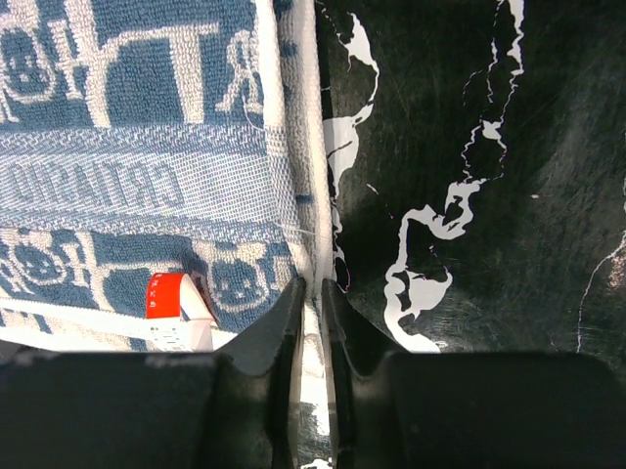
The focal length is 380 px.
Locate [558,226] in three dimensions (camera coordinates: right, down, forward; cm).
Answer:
(7.3, -0.4, 11.5)

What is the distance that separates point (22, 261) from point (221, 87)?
0.144m

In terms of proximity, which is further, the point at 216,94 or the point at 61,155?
the point at 61,155

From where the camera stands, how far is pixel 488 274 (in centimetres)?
12.9

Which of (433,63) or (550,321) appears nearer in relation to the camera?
(433,63)

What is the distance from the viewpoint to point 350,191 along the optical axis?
131 millimetres

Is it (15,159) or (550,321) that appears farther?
(15,159)

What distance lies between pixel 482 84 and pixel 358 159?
41 millimetres

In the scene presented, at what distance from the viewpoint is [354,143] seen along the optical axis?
123 millimetres

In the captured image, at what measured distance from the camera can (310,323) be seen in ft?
0.519

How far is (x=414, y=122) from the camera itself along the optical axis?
0.376 ft

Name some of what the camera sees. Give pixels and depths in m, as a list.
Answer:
- red tag (166, 295): 0.143 m

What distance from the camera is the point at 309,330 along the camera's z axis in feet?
0.526

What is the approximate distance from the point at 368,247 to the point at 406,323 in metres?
0.035

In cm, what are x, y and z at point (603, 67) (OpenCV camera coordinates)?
(7.2, -4.3, 9.5)

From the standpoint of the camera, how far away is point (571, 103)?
0.328ft

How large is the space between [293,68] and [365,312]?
9.2cm

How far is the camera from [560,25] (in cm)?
9.4
